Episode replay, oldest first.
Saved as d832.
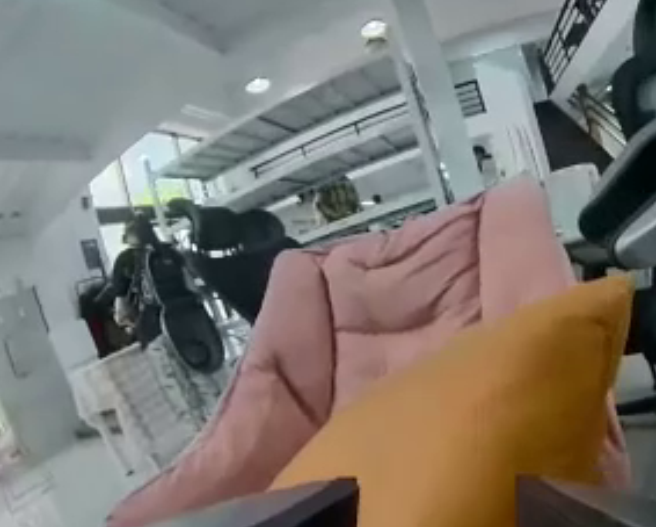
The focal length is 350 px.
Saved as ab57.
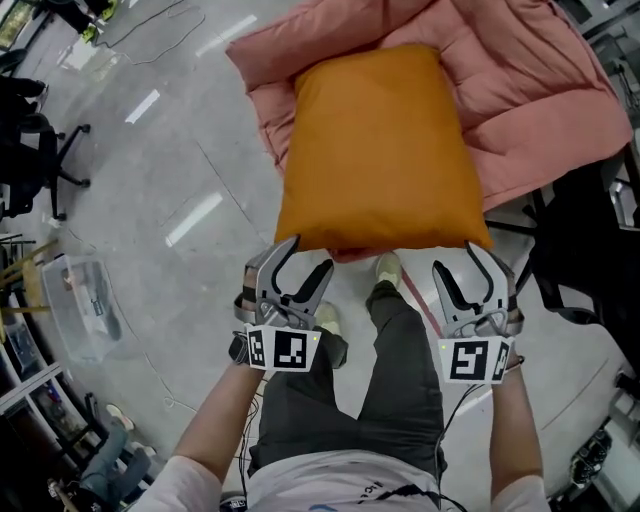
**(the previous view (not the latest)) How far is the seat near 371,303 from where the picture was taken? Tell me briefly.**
Somewhere near 73.1 cm.

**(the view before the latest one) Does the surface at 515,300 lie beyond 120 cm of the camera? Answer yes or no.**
No.

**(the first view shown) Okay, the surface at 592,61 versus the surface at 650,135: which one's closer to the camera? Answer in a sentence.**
Pretty sure it's the surface at 650,135.

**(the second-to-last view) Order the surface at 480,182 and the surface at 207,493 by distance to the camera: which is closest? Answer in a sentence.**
The surface at 207,493 sits closer.

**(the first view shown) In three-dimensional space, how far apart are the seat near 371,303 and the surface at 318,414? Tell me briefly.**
Looks like 25.5 cm.

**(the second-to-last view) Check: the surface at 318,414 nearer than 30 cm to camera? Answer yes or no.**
No.

